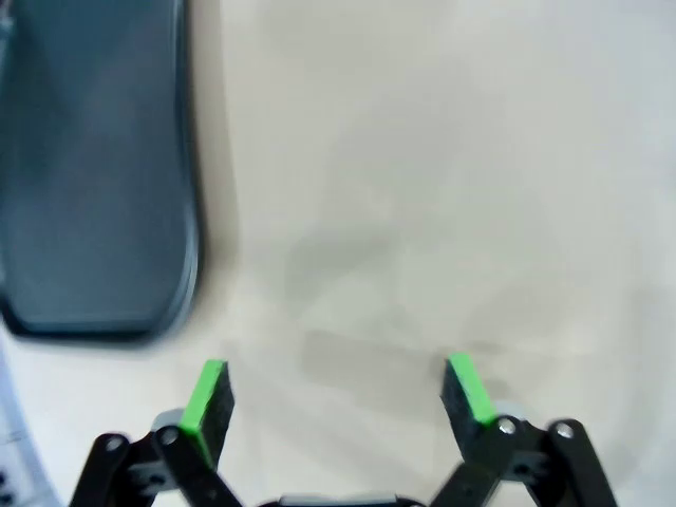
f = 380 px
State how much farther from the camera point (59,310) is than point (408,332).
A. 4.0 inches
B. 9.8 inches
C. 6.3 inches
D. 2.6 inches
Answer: D.
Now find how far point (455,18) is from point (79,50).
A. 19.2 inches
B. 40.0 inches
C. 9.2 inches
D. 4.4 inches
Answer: C.
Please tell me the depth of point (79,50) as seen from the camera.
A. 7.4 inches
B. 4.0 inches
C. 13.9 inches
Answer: A.
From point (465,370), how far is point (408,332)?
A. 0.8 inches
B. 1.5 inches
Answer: B.
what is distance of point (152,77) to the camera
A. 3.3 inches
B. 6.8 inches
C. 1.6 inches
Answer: B.
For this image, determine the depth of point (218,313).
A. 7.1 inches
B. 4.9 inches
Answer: A.
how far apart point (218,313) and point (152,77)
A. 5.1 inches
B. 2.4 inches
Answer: A.
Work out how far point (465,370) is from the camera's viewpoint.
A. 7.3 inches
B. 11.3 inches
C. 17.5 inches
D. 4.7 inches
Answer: D.
